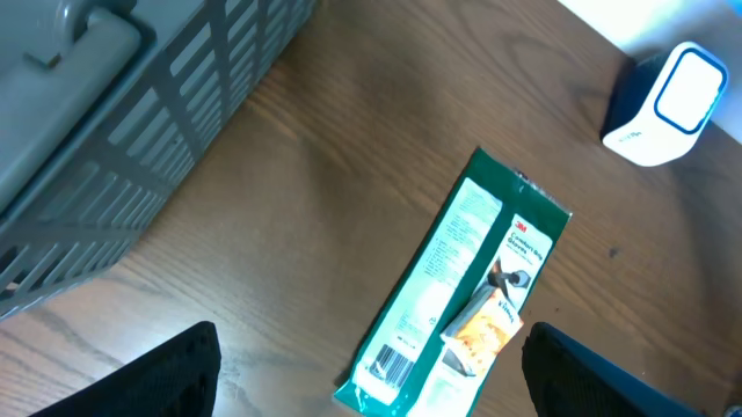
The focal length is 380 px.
In cm, what are the coordinates of the package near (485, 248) in a camera-aligned frame (x right, y up, z forward) whose origin is the gripper's fingertip point?
(12.0, -0.8, 30.9)
From the gripper's fingertips, what is the position of the barcode, in cm? Axes: x right, y up, z forward.
(1.6, -12.0, 26.4)
